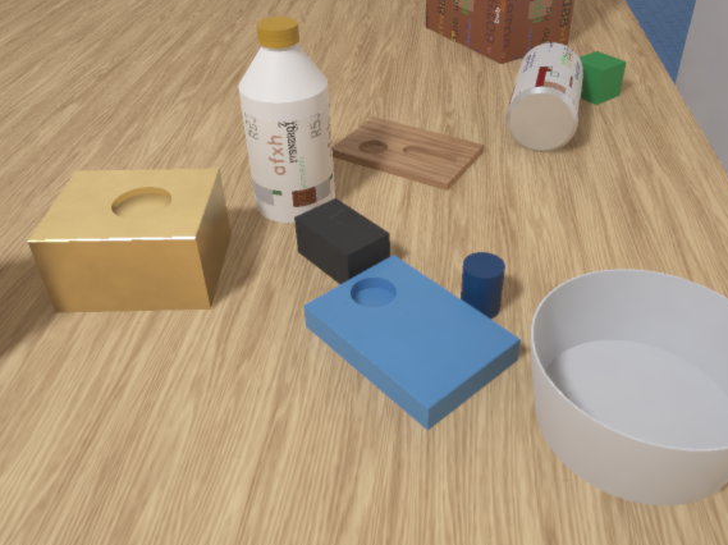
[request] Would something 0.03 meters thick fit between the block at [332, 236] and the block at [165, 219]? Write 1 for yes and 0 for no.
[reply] 1
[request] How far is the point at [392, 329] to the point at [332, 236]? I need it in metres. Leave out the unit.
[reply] 0.09
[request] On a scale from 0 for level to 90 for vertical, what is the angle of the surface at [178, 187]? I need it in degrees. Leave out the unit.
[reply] 0
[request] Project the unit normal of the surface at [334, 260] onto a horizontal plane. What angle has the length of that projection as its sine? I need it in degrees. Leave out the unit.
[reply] 90
